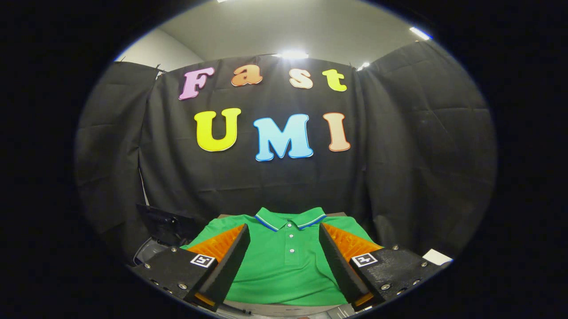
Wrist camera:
How far does the camera sit from the green polo shirt at [284, 262]? I need it in centimeters. A rough figure will do. -> about 20 centimetres
Give me the direct distance from the green polo shirt at [284, 262] to the spot at [179, 230]. I need it in centimeters. A rough figure will do. -> about 39 centimetres
How much greater is the camera distance to the spot at [382, 111] than to the spot at [359, 230]? I need it in centimeters. A rough figure will do. -> about 47 centimetres
From the camera's point of view, which is nearer: the spot at [325, 157] or the spot at [179, 230]? -> the spot at [179, 230]
Find the distance between the spot at [292, 150] and the spot at [359, 230]. I need it in centimeters. A rough figure will do. -> about 69 centimetres
How far from the camera would you say the spot at [402, 184] is? I need it in centimeters. A rough figure will do. -> about 64 centimetres
